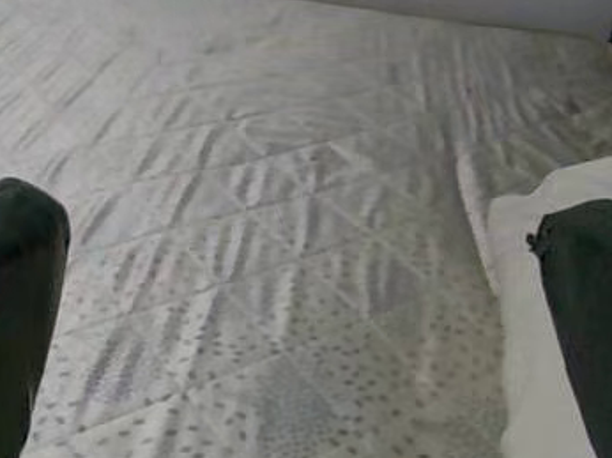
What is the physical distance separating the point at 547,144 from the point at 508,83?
0.183m

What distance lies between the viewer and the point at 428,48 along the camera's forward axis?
3.897ft

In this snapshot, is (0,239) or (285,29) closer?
(0,239)

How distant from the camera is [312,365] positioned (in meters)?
0.622

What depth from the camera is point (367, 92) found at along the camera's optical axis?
1.037m

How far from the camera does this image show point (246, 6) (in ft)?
4.114

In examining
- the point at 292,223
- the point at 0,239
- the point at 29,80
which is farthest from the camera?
the point at 29,80

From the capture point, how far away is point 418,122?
98.3 cm

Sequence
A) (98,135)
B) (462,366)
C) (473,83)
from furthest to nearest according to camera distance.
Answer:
(473,83) → (98,135) → (462,366)

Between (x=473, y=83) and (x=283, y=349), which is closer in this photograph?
(x=283, y=349)

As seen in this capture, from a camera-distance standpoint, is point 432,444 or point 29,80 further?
point 29,80

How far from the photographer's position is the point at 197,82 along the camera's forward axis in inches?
39.30

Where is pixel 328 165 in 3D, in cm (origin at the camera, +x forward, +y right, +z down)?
(87.1, 2.6, -7.7)

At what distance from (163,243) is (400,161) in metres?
0.334

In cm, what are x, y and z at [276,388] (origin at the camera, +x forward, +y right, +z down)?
(59.6, -2.5, 13.0)

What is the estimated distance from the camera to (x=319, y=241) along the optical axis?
2.471ft

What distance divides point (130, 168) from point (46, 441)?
36.4 cm

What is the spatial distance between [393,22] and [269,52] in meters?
0.279

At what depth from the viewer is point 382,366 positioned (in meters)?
0.636

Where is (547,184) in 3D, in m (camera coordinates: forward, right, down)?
(0.713, 0.233, -0.044)

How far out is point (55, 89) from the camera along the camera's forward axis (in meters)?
0.932

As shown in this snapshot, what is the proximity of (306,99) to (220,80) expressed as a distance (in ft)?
0.424

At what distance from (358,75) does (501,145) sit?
246mm
